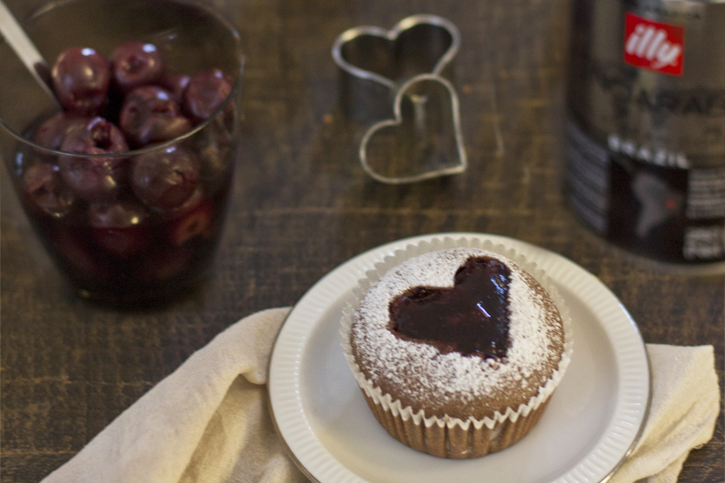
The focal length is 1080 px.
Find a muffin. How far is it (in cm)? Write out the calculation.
Location: (457, 350)
Edges: (342, 344), (568, 357)
Span in the image = sqrt((568 - 342)^2 + (357 - 344)^2) = 226 px
Real span ≈ 7.0 cm
Depth = focal length * real span / span in the image = 1080 * 7.0 / 226 = 33.5 cm
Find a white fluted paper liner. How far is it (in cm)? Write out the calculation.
Location: (449, 422)
Edges: (389, 256), (508, 444)
Span in the image = sqrt((508 - 389)^2 + (444 - 256)^2) = 222 px
Real span ≈ 6.9 cm
Depth = focal length * real span / span in the image = 1080 * 6.9 / 222 = 33.6 cm
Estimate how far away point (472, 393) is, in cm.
32.5
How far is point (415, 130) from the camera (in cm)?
44.9
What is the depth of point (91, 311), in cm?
39.9
